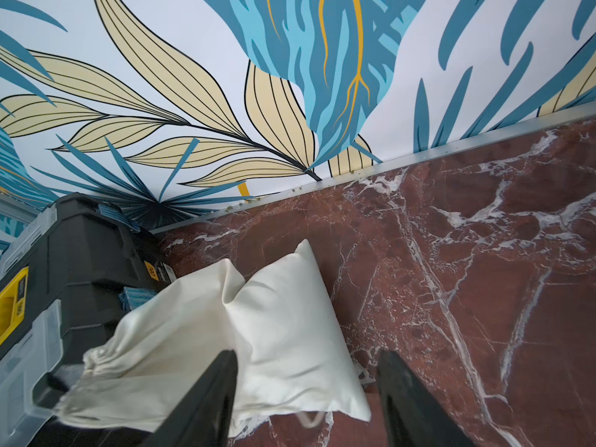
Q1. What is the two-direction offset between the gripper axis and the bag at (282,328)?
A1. 2.5 cm to the left and 11.4 cm down

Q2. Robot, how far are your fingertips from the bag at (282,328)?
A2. approximately 16.5 cm

